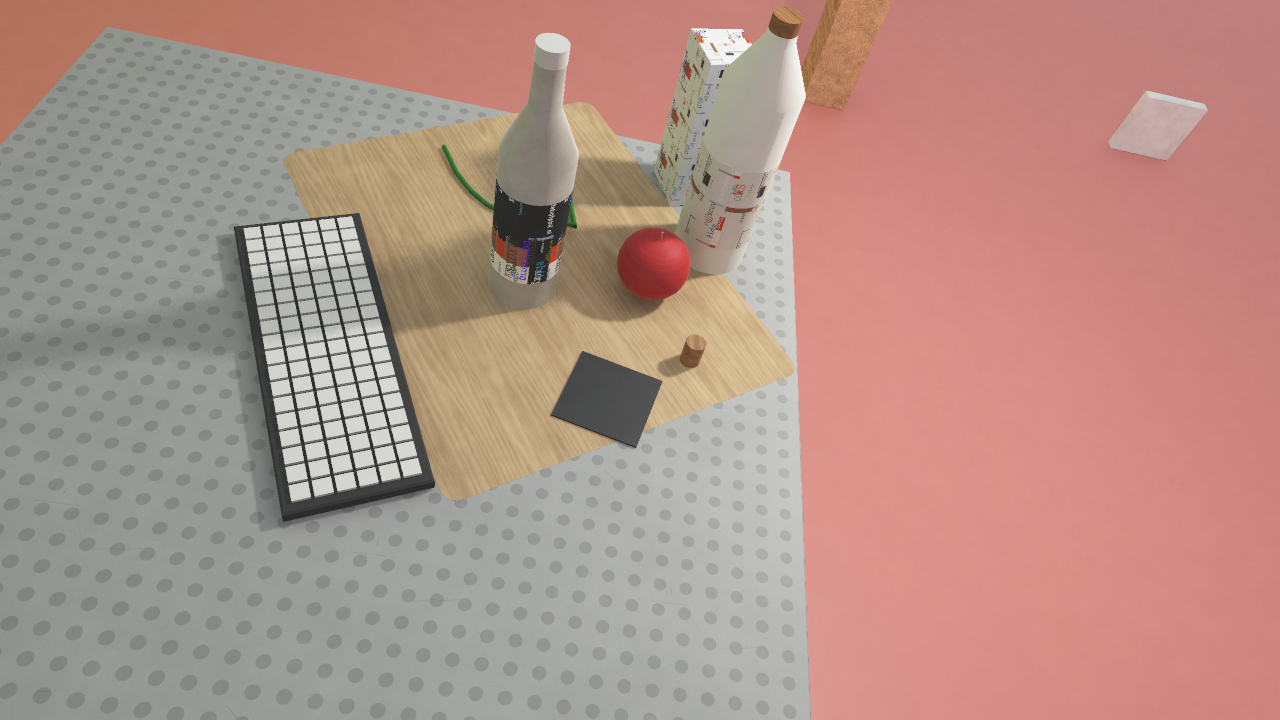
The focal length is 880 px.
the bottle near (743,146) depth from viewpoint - 35.7 inches
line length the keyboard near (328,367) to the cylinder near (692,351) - 14.4 inches
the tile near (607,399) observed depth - 35.5 inches
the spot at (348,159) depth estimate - 41.4 inches
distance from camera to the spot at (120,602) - 27.2 inches
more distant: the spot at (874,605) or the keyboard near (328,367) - the spot at (874,605)
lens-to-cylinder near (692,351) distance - 36.6 inches
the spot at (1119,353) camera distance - 90.7 inches
